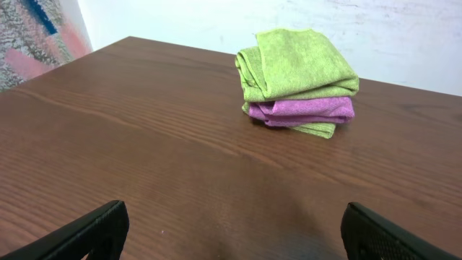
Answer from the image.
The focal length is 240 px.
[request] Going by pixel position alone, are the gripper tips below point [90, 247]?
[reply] No.
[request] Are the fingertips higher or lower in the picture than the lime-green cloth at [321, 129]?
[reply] The fingertips are lower in the picture.
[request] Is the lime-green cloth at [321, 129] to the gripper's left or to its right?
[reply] Right, that's it.
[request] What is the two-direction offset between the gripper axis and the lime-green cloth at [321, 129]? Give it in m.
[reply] It's 0.137 m right and 0.085 m down in the gripper's frame.
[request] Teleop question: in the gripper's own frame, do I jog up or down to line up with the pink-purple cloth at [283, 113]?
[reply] The gripper should go down.
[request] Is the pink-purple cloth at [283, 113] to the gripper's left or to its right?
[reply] Right, that's it.
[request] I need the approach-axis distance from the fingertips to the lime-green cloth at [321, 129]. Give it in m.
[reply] 0.254 m forward.
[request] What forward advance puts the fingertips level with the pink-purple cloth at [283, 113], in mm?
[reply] Around 231 mm forward.
